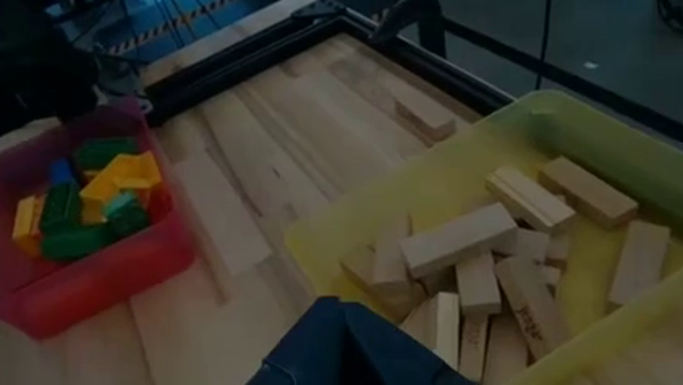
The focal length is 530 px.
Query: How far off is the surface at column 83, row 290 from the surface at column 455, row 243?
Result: Approximately 0.311 meters
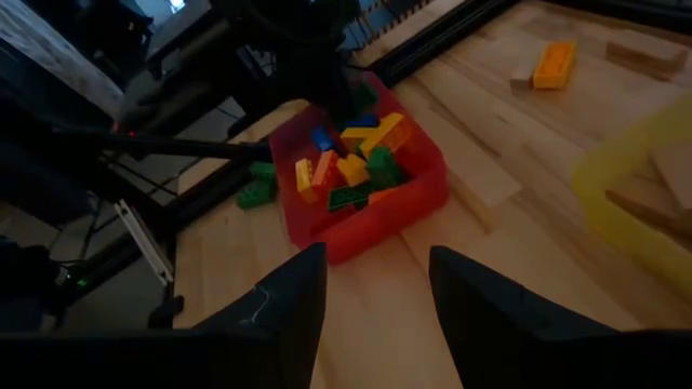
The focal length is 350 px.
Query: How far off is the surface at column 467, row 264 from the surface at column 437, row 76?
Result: Approximately 0.518 meters
